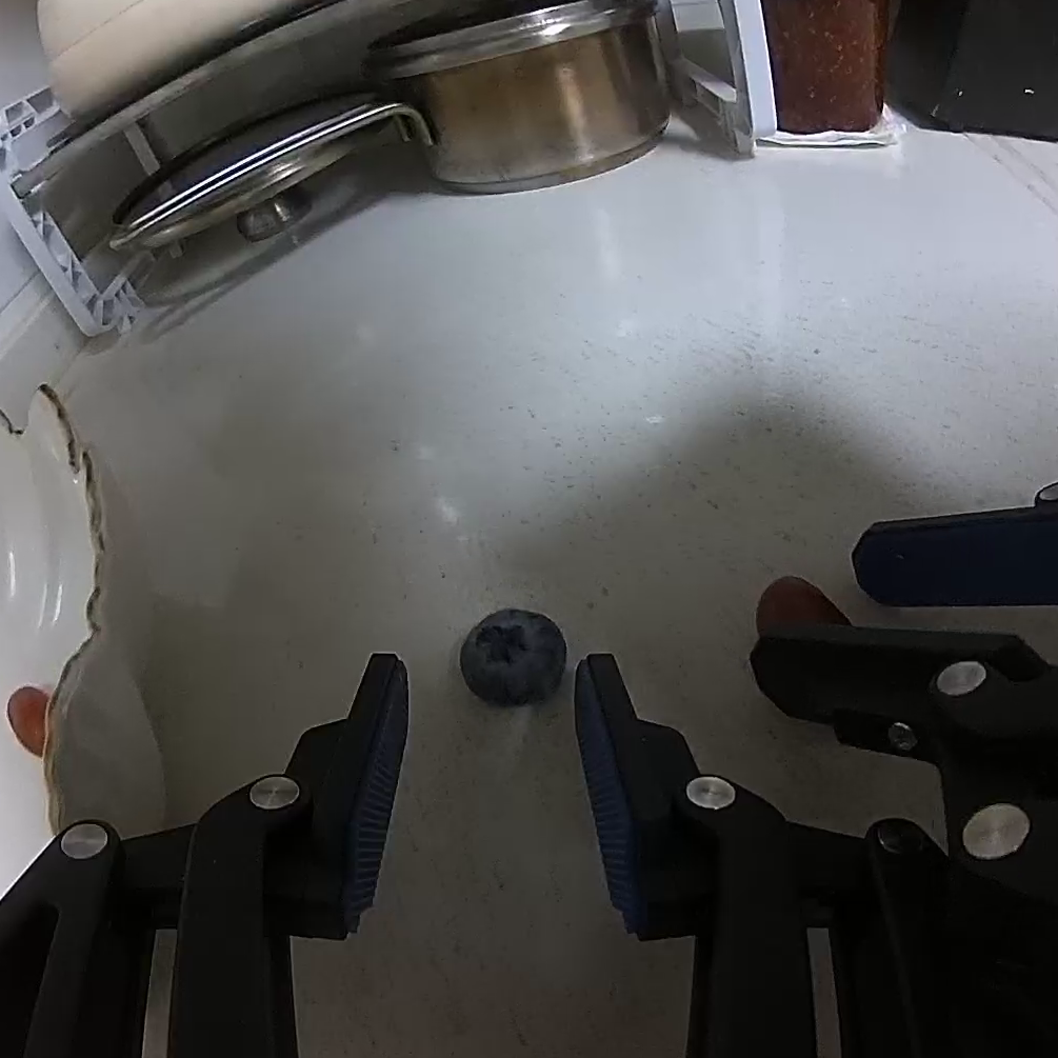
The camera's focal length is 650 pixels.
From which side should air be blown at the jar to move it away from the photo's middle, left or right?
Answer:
Left
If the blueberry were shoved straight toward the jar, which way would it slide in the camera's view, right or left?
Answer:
Right
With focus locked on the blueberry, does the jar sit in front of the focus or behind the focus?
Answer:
Behind the focus
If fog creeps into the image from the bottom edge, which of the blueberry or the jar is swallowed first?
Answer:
The blueberry
